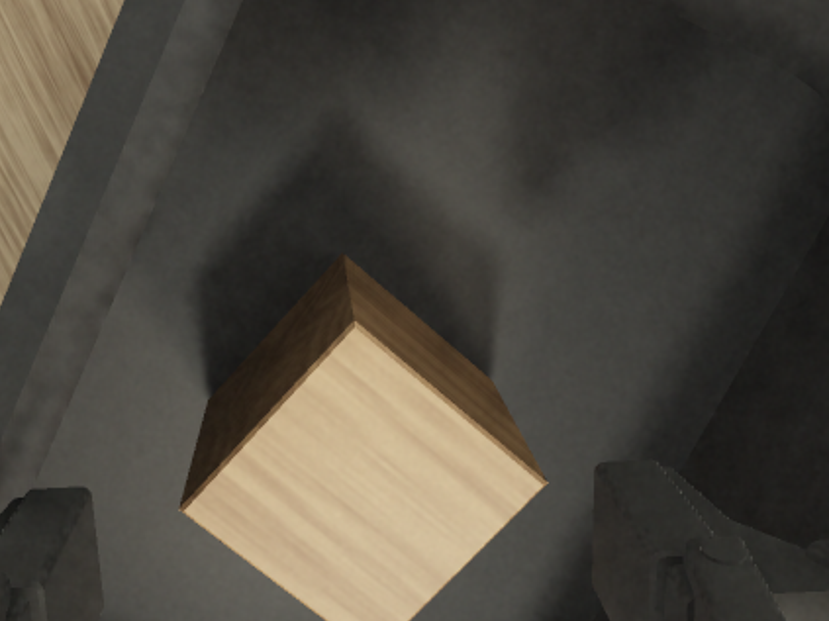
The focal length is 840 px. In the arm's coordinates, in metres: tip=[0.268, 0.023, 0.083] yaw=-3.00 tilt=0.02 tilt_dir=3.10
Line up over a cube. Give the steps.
Cube: pixel (357, 459)
Going straight down, the gripper lands at: (339, 467)
Offset right in the image ≈ 0.003 m
Offset up in the image ≈ 0.001 m
Image right, in the arm's axes = (cos(yaw), sin(yaw)) = (cos(-3.00), sin(-3.00)) = (-0.990, -0.141)
Image up, in the arm's axes = (-sin(yaw), cos(yaw)) = (0.141, -0.990)
Move = offset right × image right + offset up × image up = 0.003 × (-0.990, -0.141) + 0.001 × (0.141, -0.990) = (-0.003, -0.001) m
Goal = tip + move = (0.268, 0.023) + (-0.003, -0.001) = (0.265, 0.022) m
Distance to move = √((-0.003)² + (-0.001)²) = 0.003 m
Lined up before the move (within 0.02 m)? 0.003 < 0.02, so yes
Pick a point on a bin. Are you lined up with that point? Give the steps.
Bin: pixel (512, 157)
Going straight down, the gripper lands at: (339, 467)
Offset right in the image ≈ 0.039 m
Offset up in the image ≈ 0.042 m
Image right, in the arm's axes = (cos(yaw), sin(yaw)) = (cos(-3.00), sin(-3.00)) = (-0.990, -0.141)
Image up, in the arm's axes = (-sin(yaw), cos(yaw)) = (0.141, -0.990)
Move = offset right × image right + offset up × image up = 0.039 × (-0.990, -0.141) + 0.042 × (0.141, -0.990) = (-0.033, -0.047) m
Goal = tip + move = (0.268, 0.023) + (-0.033, -0.047) = (0.235, -0.024) m
Distance to move = √((-0.033)² + (-0.047)²) = 0.057 m
Lined up (within 0.02 m)? 0.057 ≥ 0.02, so no
